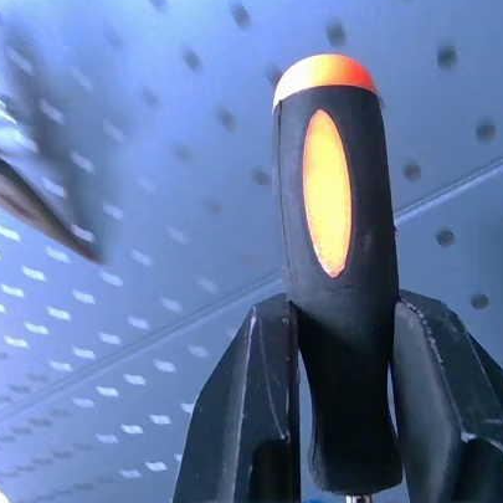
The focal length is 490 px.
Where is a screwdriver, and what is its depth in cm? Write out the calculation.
Location: (333, 266)
Edges: (290, 300), (397, 290)
Span in the image = √((397 - 290)² + (300 - 290)²) = 107 px
Physical span ≈ 2.0 cm
Depth = focal length × physical span / span in the image = 490 × 2.0 / 107 = 9.2 cm
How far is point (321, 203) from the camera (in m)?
0.09
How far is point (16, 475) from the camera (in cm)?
33.9
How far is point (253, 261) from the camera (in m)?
0.19
